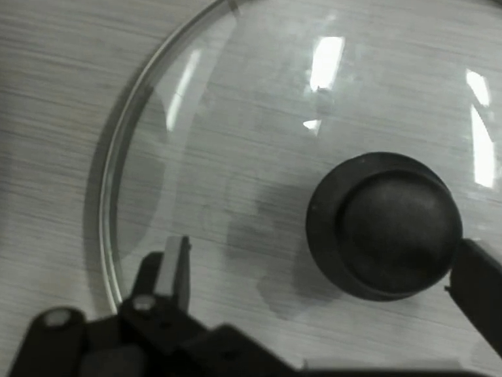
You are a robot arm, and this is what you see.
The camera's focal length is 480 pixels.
Operator: the knob how wide
Report lengths in centimeters. Format: JSON
Robot: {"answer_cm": 5.7}
Operator: Report the depth value at the knob. Report lengths in centimeters. Format: JSON
Robot: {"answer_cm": 17.8}
